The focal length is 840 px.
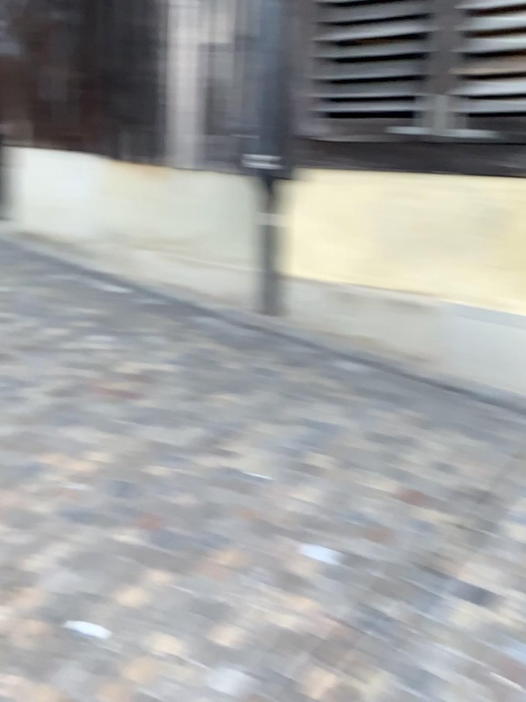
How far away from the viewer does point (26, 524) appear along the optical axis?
252cm

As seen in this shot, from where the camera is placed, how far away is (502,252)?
3.85m

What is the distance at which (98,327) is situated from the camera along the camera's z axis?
4367 mm

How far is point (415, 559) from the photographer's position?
2.55m

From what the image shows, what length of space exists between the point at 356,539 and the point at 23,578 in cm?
99

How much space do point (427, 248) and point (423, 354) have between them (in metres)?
0.52

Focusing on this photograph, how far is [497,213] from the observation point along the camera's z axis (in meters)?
3.82

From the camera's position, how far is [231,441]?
322cm

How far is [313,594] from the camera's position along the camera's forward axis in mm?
2340

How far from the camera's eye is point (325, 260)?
449cm

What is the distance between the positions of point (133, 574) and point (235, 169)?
2893mm

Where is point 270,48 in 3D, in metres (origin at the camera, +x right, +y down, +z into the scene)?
(0.04, -1.63, 4.47)

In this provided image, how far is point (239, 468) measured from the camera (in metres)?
3.01

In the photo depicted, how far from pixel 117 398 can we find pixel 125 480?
728 millimetres

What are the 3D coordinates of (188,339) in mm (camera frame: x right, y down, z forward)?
(-385, -61, 4337)

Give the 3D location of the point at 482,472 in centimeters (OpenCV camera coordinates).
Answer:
(80, 44, 314)

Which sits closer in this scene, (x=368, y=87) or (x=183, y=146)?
(x=368, y=87)

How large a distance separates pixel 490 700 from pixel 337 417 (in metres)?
1.62

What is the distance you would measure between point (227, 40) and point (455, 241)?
5.76ft
